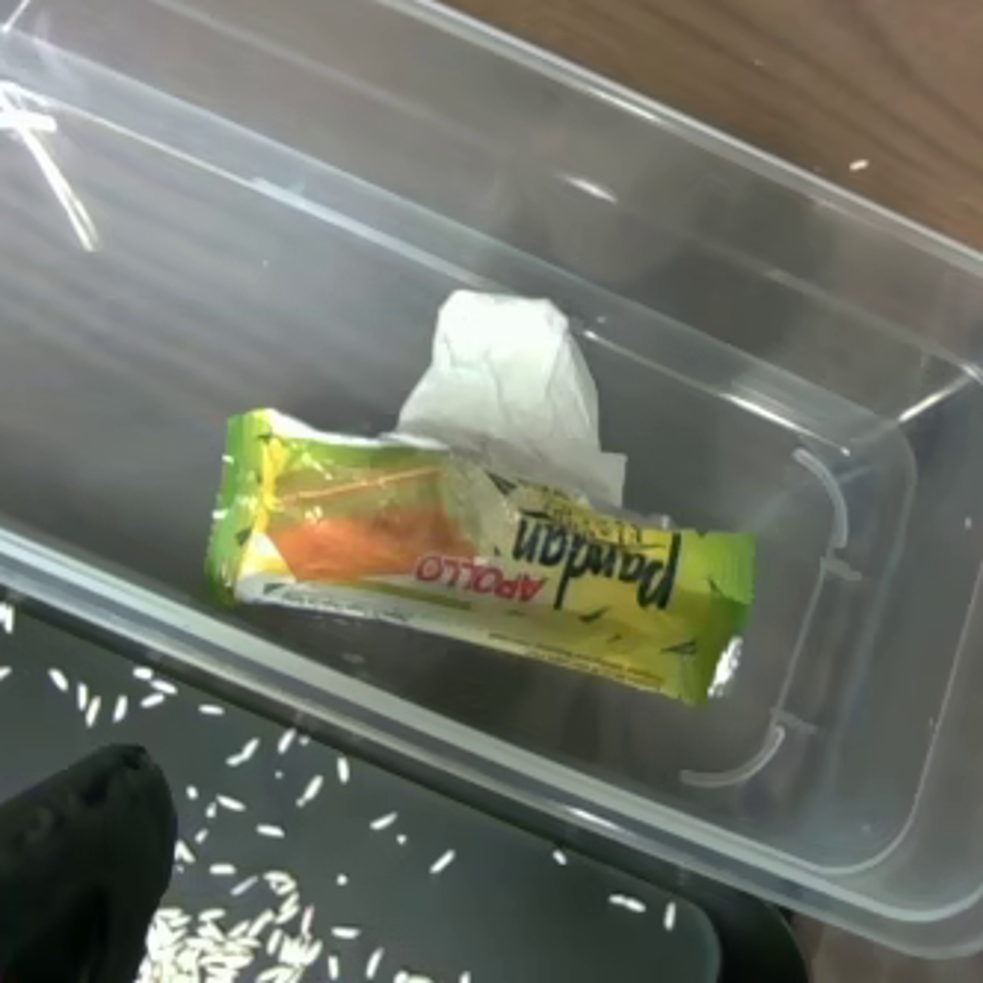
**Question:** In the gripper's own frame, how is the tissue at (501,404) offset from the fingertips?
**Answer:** left 25mm / down 27mm / forward 160mm

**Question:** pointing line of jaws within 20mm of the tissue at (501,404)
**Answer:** no

